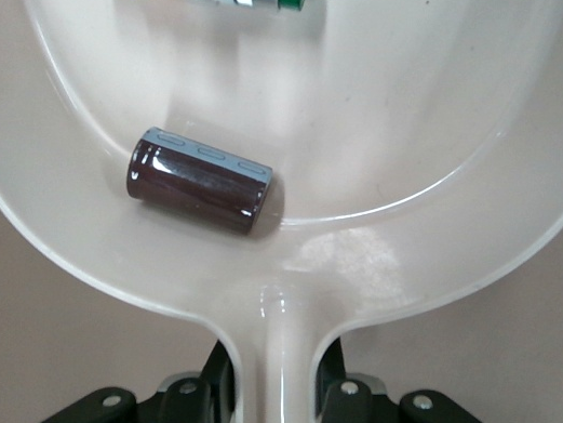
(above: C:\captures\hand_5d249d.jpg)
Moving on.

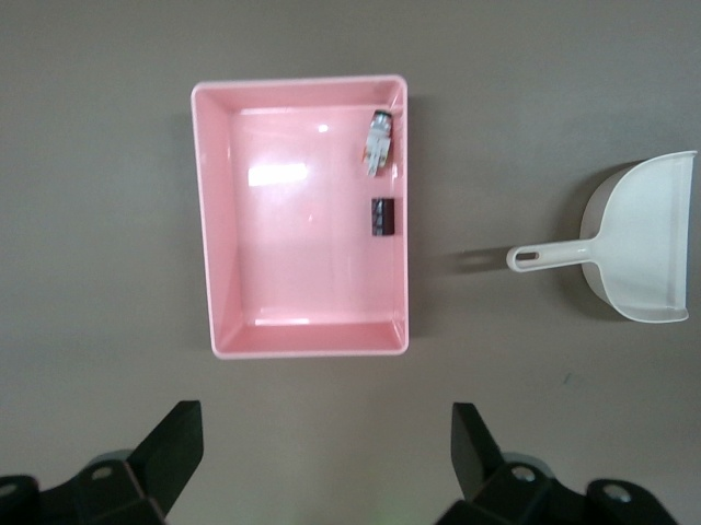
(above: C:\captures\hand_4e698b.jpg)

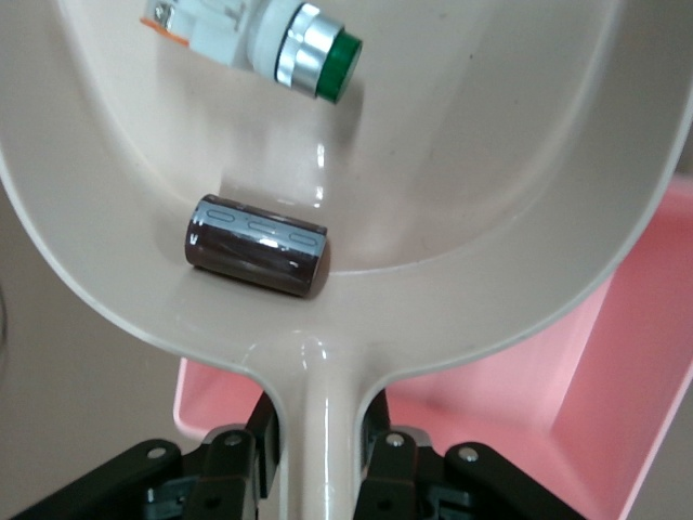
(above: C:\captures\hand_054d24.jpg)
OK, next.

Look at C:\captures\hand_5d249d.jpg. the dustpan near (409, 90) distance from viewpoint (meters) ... 0.166
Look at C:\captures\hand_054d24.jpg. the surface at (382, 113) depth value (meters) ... 0.169
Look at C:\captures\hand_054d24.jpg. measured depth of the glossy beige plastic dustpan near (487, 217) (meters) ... 0.175
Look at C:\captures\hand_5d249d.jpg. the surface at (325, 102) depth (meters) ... 0.172
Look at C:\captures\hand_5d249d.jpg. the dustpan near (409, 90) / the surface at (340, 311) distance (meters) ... 0.091
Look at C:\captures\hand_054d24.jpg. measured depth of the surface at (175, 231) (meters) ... 0.173
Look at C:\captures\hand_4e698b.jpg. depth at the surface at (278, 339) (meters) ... 0.553
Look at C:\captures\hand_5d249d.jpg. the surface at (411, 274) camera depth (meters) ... 0.145
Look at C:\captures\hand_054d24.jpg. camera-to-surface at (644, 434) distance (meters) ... 0.269
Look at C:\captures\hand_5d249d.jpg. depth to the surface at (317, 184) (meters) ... 0.180
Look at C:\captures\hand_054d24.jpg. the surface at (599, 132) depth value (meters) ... 0.152
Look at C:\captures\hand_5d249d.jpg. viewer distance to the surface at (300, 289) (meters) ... 0.153
